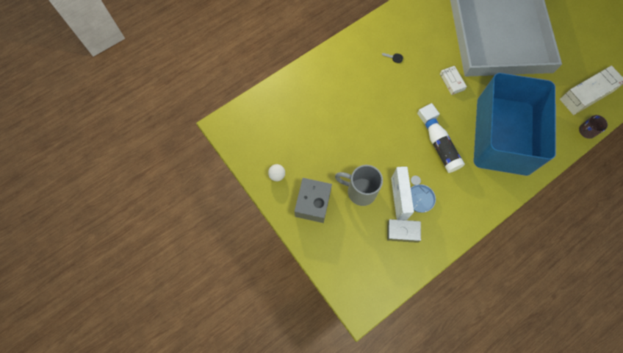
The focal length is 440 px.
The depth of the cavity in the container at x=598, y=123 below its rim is 3.9 centimetres.
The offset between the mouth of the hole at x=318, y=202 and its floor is 2.2 centimetres.
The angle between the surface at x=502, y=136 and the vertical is 90°.
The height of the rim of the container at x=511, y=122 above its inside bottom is 10.6 centimetres.
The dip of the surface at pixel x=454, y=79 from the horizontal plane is 0°.
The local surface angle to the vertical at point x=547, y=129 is 0°.
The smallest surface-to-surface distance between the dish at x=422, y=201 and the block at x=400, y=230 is 2.6 centimetres.
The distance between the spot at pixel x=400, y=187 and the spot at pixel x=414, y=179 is 9.9 centimetres.
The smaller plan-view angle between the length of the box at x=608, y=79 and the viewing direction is 59°.
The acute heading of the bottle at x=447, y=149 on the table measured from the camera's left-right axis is 68°.
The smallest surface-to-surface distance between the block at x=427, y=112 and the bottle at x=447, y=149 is 0.6 centimetres.
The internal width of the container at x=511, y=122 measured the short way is 13.9 centimetres.
